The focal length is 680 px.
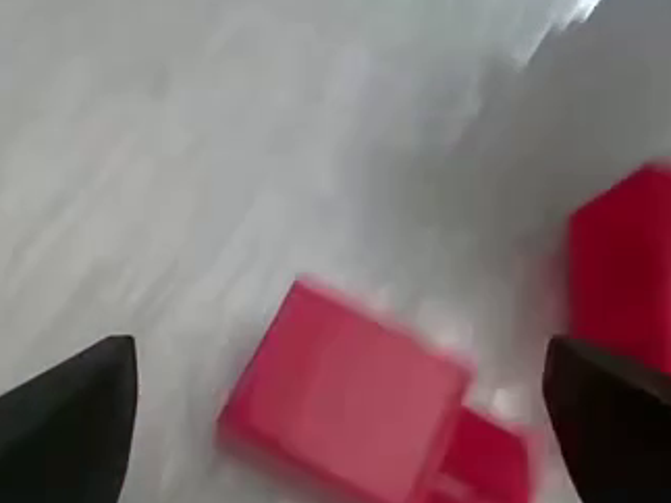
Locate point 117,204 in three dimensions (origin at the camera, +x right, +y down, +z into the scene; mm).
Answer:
(-55, -12, 167)

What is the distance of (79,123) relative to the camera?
174 mm

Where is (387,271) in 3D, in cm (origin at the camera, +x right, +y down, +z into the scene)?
(1.3, 0.5, 17.2)

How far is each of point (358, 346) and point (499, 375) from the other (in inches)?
2.06

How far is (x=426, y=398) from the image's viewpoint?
128mm

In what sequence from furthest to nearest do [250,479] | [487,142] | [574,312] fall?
1. [487,142]
2. [574,312]
3. [250,479]

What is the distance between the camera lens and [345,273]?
170 mm

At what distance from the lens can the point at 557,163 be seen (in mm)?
196

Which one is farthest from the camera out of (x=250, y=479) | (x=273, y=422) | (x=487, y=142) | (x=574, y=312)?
(x=487, y=142)

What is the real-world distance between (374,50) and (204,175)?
0.217 ft

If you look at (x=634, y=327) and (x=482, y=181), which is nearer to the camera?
(x=634, y=327)

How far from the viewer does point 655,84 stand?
8.49 inches

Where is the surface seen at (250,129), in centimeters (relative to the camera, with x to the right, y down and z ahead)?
(-2.3, -3.3, 18.3)

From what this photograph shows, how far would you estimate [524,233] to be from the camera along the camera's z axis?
18.5 cm

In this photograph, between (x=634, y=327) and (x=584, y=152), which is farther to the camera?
(x=584, y=152)

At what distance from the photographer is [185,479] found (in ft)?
0.47

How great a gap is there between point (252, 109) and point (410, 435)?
0.10 meters

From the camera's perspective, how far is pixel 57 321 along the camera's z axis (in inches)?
5.97

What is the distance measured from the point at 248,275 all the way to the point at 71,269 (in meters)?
0.04

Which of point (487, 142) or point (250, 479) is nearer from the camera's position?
point (250, 479)

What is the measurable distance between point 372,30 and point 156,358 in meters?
0.12

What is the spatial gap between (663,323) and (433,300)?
0.05 metres

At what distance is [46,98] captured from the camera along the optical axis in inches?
6.92
